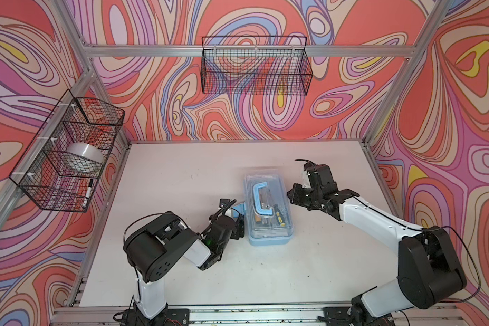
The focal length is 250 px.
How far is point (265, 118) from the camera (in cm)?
119.2
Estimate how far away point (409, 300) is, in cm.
47.8
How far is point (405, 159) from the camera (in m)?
1.00
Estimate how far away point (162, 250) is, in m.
0.50
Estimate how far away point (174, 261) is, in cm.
52.5
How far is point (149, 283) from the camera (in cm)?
53.0
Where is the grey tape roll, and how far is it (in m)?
(85, 157), 0.730 m
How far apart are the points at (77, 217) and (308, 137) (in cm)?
105.2
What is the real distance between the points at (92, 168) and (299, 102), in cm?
85.5
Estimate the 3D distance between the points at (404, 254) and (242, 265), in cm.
52.2
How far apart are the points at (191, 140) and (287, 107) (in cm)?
49.4
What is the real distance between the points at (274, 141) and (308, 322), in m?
0.78
